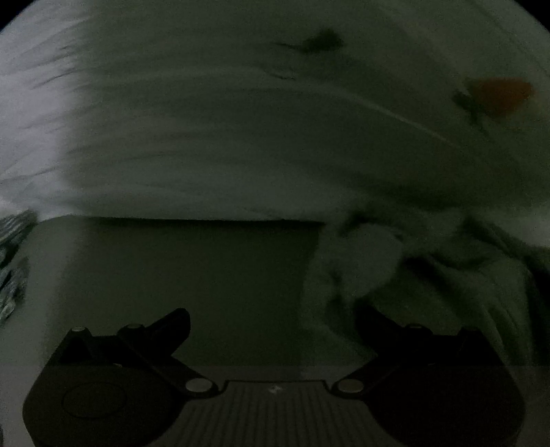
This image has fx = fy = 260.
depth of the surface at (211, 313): 15 centimeters
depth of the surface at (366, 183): 16 centimeters
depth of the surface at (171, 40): 10 centimeters
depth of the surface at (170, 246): 19 centimeters
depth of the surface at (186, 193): 18 centimeters
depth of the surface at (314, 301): 15 centimeters
